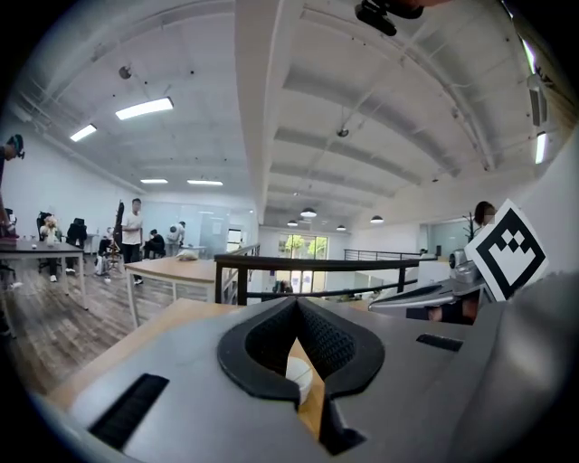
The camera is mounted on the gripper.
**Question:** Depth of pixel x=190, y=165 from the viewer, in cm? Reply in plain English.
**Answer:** Looking through the camera, pixel x=190, y=165 is about 388.4 centimeters away.

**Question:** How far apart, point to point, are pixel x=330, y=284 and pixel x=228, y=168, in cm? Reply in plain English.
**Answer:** Measured point to point, pixel x=330, y=284 and pixel x=228, y=168 are 624.6 centimeters apart.

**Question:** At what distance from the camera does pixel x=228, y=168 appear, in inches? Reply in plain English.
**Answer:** In this image, the depth of pixel x=228, y=168 is roughly 169.9 inches.

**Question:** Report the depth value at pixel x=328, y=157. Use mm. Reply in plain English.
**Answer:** The range from the camera to pixel x=328, y=157 is 3623 millimeters.

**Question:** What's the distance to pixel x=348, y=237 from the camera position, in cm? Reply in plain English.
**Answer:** From the viewpoint of this photo, pixel x=348, y=237 is 639.8 centimeters away.

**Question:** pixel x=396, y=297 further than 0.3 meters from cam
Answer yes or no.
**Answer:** no

